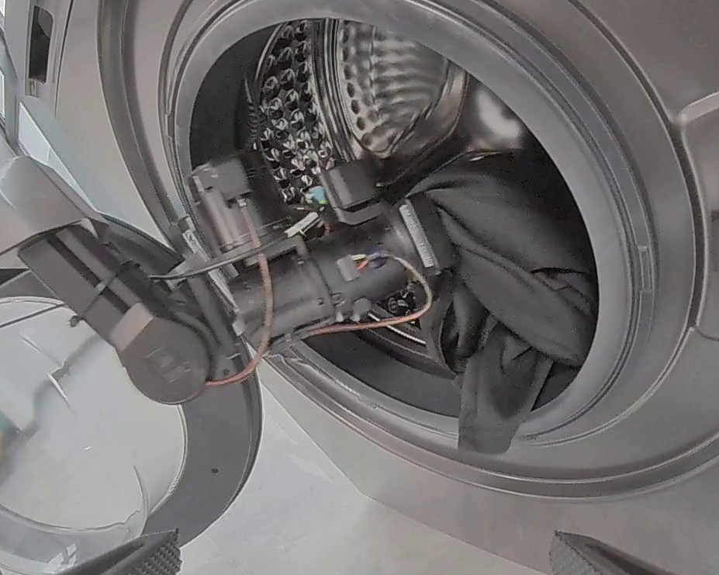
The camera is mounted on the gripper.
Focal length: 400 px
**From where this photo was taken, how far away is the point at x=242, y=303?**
Roughly 22.9 cm.

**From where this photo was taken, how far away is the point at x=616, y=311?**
Roughly 15.1 cm.

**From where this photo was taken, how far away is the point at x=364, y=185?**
Roughly 25.4 cm.

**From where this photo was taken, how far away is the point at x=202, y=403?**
Roughly 38.2 cm.

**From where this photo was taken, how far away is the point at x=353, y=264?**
Roughly 24.6 cm.

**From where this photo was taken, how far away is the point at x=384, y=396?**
Roughly 34.2 cm.

